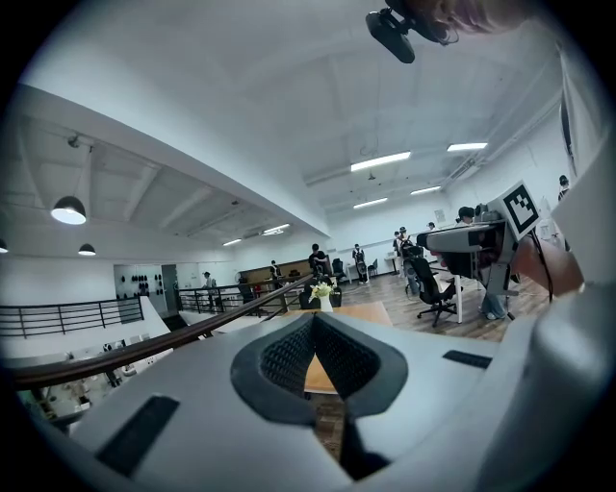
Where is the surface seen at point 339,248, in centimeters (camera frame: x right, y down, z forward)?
(124.8, 16.3, 604.9)

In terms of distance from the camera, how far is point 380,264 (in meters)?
5.751

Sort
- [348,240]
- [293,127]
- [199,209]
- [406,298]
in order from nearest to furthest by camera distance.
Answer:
1. [293,127]
2. [406,298]
3. [199,209]
4. [348,240]

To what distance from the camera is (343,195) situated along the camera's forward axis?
5289 millimetres

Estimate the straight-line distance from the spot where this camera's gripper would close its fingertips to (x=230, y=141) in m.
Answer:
1.765

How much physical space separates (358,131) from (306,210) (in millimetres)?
2088

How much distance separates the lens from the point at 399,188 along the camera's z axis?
15.702 feet

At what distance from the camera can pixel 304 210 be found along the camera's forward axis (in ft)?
10.811

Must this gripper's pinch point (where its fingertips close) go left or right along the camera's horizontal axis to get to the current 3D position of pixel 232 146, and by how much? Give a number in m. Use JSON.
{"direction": "left", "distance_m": 0.801}

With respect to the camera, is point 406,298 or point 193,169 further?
point 406,298

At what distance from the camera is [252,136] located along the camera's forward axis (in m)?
1.618

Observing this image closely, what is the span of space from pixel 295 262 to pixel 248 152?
5102mm

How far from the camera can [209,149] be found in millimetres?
939

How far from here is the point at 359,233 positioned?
5895 mm

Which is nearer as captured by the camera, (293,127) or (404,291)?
(293,127)

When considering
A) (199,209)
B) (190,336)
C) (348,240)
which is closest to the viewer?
(190,336)

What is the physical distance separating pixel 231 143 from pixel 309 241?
5106mm

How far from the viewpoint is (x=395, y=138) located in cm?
261.0

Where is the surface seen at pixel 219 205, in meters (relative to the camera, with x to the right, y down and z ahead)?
(-2.878, -1.269, 4.153)

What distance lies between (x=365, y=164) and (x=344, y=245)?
3897mm

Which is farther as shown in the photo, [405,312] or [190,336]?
[405,312]

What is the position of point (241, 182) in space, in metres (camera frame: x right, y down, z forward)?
(-0.686, -0.628, 1.312)

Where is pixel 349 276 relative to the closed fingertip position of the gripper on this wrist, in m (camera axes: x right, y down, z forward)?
(1.672, 1.279, 5.775)

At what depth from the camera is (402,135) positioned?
2497 mm

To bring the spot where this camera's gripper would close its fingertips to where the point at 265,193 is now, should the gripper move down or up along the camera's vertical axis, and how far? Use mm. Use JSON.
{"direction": "up", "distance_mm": 702}

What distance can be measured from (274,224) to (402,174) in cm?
542.8

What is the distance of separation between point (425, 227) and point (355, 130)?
5222 mm
